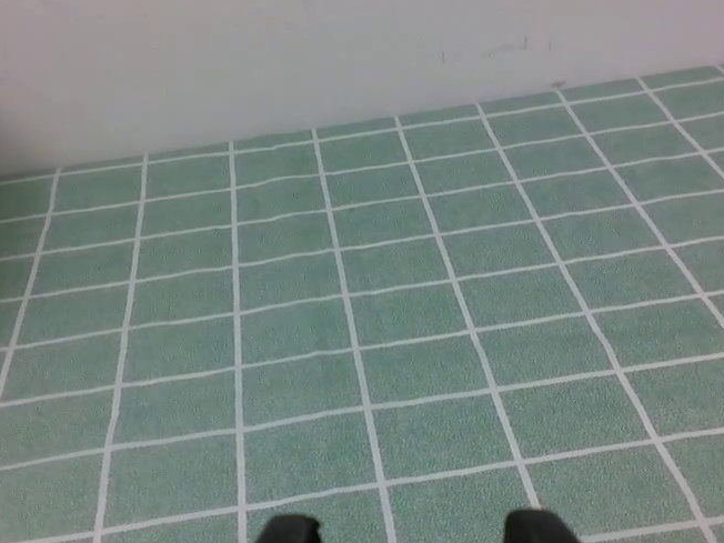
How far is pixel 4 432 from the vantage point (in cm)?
38.2

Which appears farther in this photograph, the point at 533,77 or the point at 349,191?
the point at 533,77

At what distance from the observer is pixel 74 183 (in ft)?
1.833

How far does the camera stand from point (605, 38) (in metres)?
0.585

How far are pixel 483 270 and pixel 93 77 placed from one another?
0.833ft

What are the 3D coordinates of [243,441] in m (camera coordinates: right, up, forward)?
(-0.043, -0.061, 0.361)

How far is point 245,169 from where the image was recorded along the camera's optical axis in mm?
553

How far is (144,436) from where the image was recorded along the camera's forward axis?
0.370m

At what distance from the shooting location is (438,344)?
0.400 metres

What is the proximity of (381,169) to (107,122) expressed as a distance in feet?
0.525

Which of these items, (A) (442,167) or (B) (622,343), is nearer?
(B) (622,343)

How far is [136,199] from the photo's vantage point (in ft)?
1.756

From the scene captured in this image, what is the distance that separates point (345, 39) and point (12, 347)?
0.828 ft

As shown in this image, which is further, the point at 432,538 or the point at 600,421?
the point at 600,421

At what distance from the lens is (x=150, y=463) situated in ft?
1.173

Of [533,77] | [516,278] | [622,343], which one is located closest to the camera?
[622,343]

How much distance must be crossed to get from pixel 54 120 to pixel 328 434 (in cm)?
29.8

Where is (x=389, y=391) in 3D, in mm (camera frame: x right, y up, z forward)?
(10, -45, 378)

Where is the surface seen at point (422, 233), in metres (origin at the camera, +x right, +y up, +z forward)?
(0.029, 0.018, 0.475)

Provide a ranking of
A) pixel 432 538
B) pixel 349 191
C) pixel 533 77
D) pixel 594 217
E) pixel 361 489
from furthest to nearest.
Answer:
pixel 533 77 > pixel 349 191 > pixel 594 217 > pixel 361 489 > pixel 432 538

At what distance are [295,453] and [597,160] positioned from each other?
250 mm

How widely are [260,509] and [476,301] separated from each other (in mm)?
139

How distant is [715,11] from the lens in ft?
1.917
